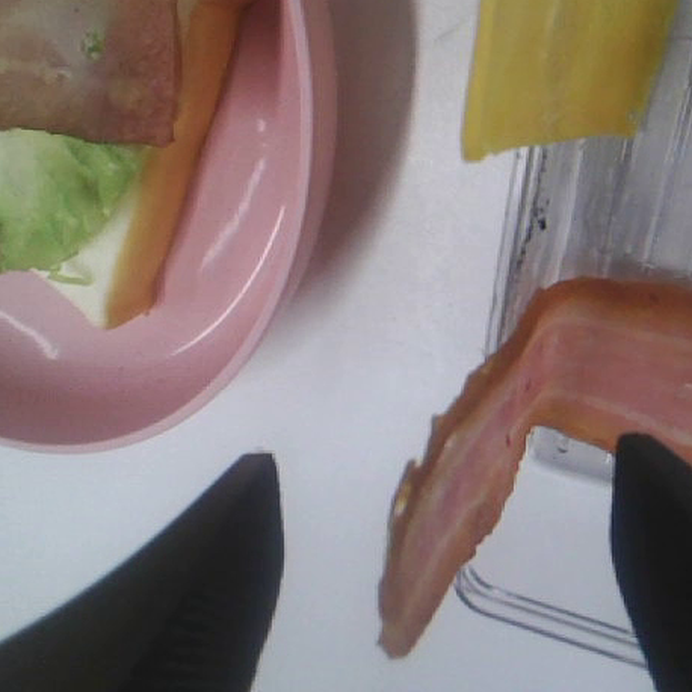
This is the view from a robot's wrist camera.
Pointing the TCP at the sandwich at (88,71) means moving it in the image up.
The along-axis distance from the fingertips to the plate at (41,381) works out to 113 mm.
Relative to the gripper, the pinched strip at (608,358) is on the right.
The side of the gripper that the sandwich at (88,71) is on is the left.
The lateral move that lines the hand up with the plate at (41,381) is 119 mm left.
